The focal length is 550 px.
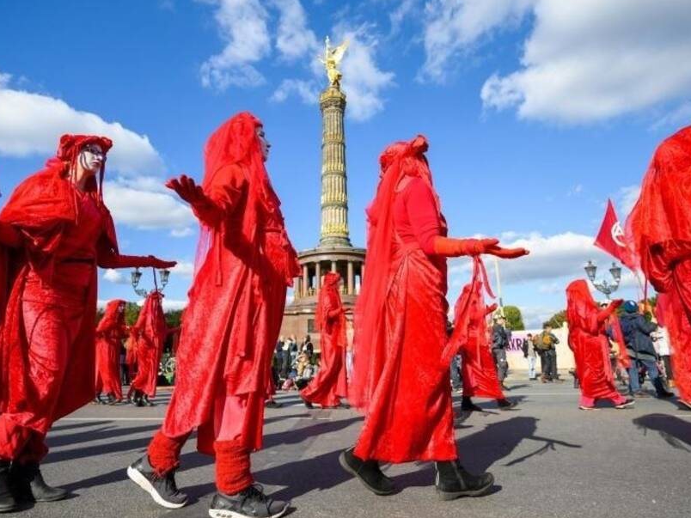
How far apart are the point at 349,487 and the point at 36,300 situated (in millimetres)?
2195

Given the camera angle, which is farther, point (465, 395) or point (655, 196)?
point (465, 395)

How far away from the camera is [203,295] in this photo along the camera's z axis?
10.1ft

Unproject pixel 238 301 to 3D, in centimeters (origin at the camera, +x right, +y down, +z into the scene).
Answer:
(-58, 23, 296)

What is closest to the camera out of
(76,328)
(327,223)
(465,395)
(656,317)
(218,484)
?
(218,484)

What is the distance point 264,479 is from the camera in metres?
3.68

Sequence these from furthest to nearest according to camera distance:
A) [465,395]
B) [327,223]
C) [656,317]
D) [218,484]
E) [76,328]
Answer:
1. [327,223]
2. [465,395]
3. [656,317]
4. [76,328]
5. [218,484]

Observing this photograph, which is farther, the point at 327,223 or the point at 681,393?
the point at 327,223

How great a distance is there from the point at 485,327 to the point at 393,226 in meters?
4.45

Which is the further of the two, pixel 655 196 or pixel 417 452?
pixel 655 196

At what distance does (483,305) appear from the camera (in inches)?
137

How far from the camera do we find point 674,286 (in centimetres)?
365

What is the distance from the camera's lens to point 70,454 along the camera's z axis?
4932 millimetres

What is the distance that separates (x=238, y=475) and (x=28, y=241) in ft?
6.06

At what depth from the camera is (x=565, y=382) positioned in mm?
17166

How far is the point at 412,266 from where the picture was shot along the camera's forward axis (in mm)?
3292

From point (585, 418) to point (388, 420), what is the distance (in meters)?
4.80

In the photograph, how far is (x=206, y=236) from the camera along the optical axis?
321 centimetres

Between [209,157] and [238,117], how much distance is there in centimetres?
31

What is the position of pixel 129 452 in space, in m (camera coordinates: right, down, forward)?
(-1.98, 1.77, 4.93)

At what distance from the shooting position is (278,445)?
528cm

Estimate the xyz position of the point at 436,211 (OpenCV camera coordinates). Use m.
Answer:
(0.53, -0.28, 3.24)

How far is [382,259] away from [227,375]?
1.20 m
